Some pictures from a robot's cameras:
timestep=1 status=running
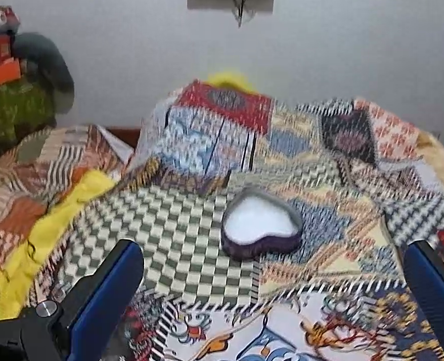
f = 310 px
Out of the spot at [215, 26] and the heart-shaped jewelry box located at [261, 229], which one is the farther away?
The spot at [215, 26]
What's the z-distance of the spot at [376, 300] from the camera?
About 26.0 cm
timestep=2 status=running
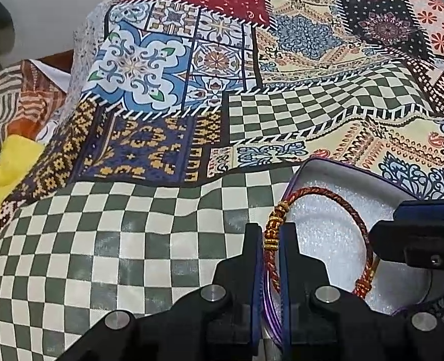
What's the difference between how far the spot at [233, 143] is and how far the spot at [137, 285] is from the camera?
About 9.7 cm
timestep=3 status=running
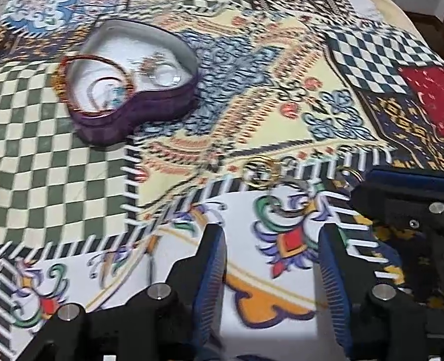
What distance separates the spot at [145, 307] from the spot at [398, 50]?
About 35.9 cm
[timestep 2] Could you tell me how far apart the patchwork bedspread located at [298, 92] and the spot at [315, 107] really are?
About 4.6 cm
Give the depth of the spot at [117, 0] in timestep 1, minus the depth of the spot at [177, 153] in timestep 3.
114.7 cm
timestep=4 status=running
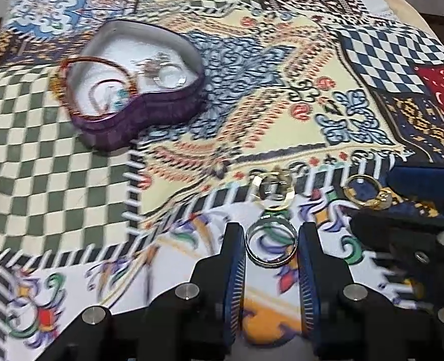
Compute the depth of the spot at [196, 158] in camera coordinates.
About 18.8 cm
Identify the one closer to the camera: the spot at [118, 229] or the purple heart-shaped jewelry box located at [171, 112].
The spot at [118, 229]
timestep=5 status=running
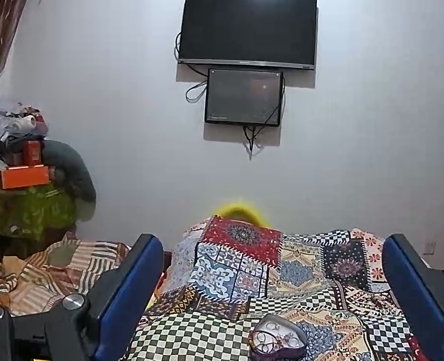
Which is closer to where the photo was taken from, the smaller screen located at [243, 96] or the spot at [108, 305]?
The spot at [108, 305]
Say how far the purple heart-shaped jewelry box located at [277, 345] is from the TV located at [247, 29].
About 149.5 cm
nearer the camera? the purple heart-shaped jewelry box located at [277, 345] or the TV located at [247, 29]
The purple heart-shaped jewelry box
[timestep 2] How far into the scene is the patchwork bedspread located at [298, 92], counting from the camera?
About 31.8 cm
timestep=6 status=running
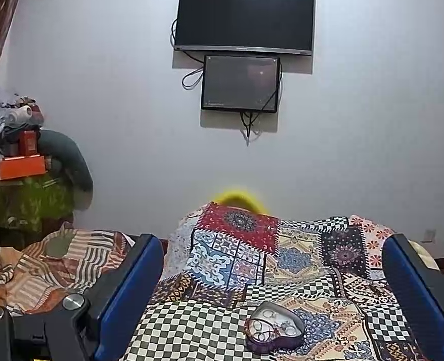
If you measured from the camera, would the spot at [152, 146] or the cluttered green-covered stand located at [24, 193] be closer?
The cluttered green-covered stand located at [24, 193]
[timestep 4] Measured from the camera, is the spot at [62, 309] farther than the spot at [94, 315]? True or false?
True
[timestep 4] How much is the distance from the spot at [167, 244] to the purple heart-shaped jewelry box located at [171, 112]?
About 10.3 cm
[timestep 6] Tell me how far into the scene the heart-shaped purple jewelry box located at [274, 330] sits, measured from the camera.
About 49.3 cm
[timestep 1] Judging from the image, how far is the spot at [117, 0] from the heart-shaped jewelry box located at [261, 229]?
About 150.6 cm
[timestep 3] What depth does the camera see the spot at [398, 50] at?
About 29.2 cm
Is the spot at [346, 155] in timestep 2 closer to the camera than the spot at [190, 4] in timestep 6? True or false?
True
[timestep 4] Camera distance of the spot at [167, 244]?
About 13.8 cm
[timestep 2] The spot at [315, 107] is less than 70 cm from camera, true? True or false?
True
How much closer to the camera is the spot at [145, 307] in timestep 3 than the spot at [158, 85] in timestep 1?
149.7 cm
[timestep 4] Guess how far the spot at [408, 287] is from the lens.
About 10.6 cm
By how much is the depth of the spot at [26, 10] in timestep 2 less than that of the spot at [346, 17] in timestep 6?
39.3 cm
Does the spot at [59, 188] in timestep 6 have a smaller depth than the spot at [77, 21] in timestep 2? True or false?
False
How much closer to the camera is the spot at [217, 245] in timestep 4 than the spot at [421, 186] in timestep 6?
147.9 cm
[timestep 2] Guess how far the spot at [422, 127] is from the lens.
About 21.7 cm
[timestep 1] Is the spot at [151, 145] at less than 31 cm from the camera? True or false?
False
